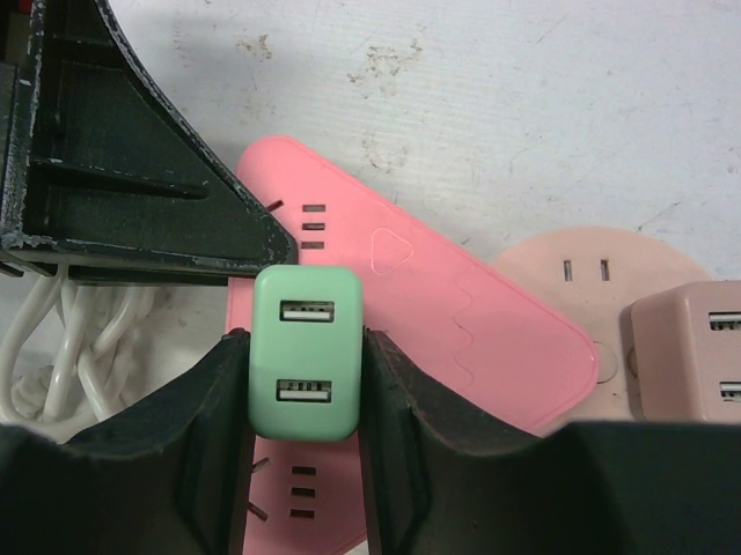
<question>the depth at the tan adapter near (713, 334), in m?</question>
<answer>The distance between the lens and the tan adapter near (713, 334) is 0.142 m.</answer>
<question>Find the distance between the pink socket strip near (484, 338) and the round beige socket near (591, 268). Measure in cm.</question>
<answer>The actual distance between the pink socket strip near (484, 338) and the round beige socket near (591, 268) is close to 6.0 cm.</answer>
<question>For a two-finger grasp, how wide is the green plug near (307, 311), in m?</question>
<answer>The true width of the green plug near (307, 311) is 0.025 m.</answer>
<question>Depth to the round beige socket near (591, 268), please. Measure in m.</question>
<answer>Along the camera's viewing axis, the round beige socket near (591, 268) is 0.180 m out.</answer>
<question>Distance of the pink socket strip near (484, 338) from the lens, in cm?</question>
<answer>The pink socket strip near (484, 338) has a depth from the camera of 15.1 cm.</answer>
